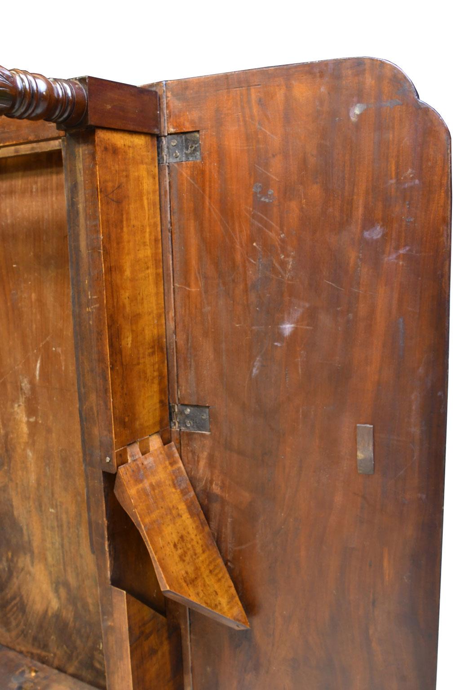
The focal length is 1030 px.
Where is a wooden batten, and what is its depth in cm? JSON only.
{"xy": [178, 534], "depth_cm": 104.0}
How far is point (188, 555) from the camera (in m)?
1.042
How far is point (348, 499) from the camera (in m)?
1.011
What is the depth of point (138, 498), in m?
1.021
